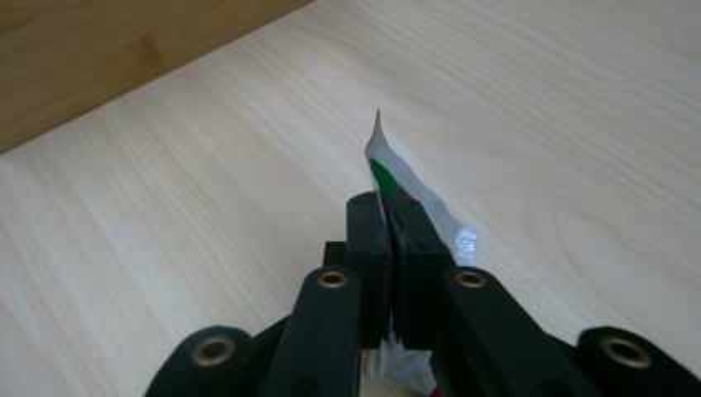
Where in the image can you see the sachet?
(395, 169)

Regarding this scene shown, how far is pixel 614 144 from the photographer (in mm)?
181

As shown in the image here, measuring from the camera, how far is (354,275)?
0.071 metres

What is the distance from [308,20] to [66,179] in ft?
0.521

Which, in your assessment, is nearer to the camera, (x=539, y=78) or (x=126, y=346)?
(x=126, y=346)

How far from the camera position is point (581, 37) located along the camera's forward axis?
8.86 inches

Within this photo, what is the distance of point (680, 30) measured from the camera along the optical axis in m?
0.230

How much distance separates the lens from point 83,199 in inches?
6.17

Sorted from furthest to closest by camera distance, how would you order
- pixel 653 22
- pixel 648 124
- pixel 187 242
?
pixel 653 22
pixel 648 124
pixel 187 242

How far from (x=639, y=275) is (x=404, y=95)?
13.4cm

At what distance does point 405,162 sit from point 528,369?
127 millimetres

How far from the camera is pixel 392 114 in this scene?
0.187 metres

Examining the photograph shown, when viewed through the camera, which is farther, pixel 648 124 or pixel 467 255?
pixel 648 124

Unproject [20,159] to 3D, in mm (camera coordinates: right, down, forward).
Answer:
(-153, -18, 166)

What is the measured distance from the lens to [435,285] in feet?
0.248

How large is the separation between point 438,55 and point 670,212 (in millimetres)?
139

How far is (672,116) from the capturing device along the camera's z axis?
19.2 centimetres

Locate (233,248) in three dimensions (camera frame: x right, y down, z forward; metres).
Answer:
(-0.047, 0.021, 0.147)
